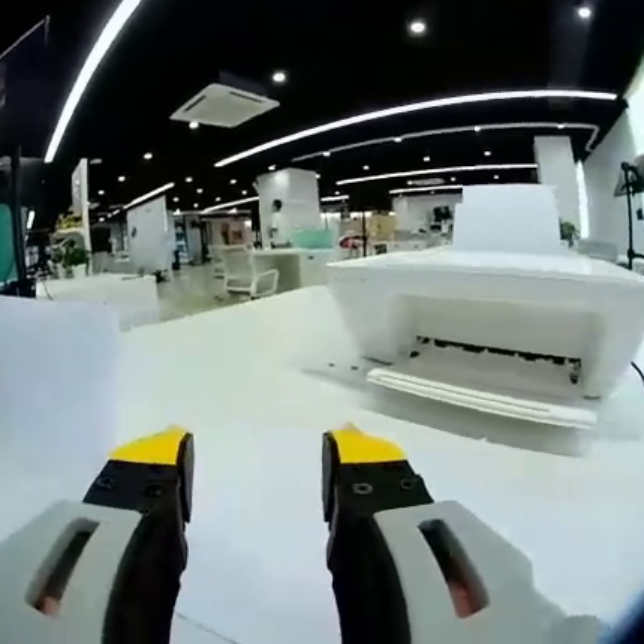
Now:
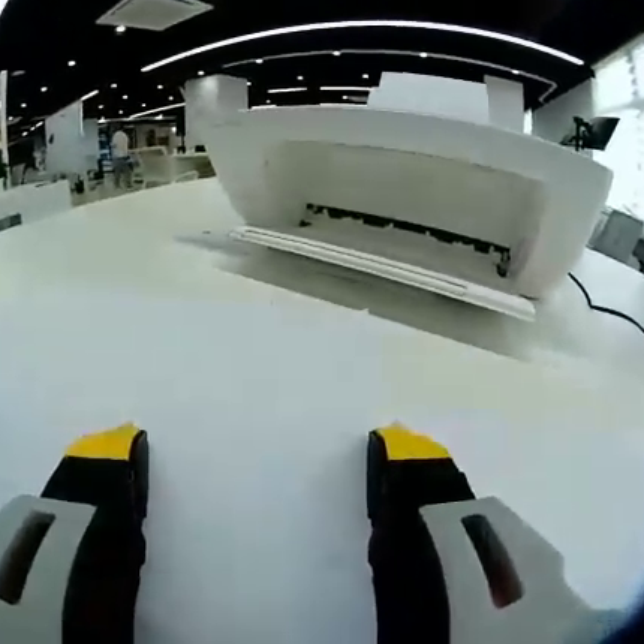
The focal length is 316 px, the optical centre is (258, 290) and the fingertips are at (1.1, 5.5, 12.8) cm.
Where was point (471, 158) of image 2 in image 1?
[545, 300]
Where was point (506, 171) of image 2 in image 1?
[574, 307]
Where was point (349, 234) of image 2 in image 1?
[452, 364]
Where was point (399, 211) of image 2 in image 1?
[491, 341]
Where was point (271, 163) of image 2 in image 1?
[389, 313]
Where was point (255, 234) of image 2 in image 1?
[385, 378]
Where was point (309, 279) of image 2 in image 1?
[427, 413]
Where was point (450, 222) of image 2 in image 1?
[532, 345]
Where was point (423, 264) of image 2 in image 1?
[512, 387]
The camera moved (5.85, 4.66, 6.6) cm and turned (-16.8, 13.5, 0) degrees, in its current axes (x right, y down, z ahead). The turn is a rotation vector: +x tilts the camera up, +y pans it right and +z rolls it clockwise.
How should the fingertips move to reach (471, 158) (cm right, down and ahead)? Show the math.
Match in image 1: (545, 300)
Lens distortion: too large to triangulate
Depth by eye ≈ 18.1 cm
Right of the camera ≈ 15.9 cm
Down from the camera ≈ -9.9 cm
Offset = (right, down, depth) - fingertips = (15.9, -9.9, 18.1) - (1.1, 5.5, 12.8) = (14.8, -15.4, 5.3) cm
Between the fingers? no
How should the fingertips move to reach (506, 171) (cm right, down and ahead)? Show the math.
Match in image 1: (574, 307)
Lens distortion: too large to triangulate
Depth by eye ≈ 16.9 cm
Right of the camera ≈ 18.7 cm
Down from the camera ≈ -9.0 cm
Offset = (right, down, depth) - fingertips = (18.7, -9.0, 16.9) - (1.1, 5.5, 12.8) = (17.6, -14.5, 4.1) cm
Between the fingers? no
